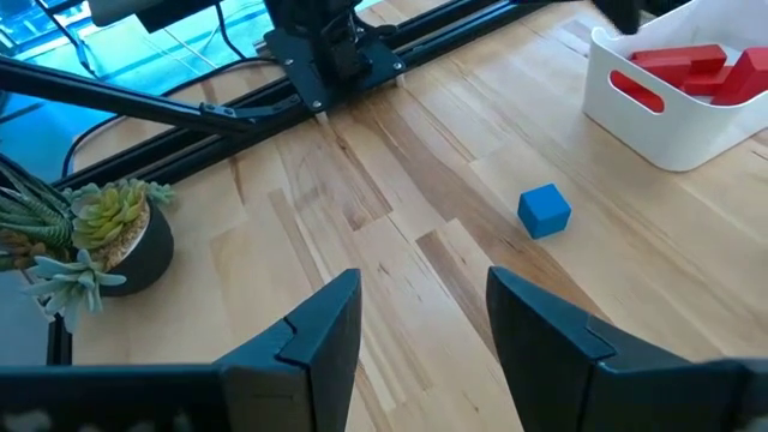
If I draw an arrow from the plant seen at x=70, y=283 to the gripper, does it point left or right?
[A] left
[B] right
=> B
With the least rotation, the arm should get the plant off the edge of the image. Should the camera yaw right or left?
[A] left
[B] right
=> B
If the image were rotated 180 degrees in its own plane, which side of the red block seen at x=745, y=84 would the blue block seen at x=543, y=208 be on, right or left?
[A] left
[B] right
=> B
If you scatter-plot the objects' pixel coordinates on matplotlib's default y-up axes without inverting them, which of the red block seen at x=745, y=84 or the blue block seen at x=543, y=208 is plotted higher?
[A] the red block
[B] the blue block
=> B
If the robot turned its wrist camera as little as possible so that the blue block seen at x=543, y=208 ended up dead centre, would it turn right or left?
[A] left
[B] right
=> B
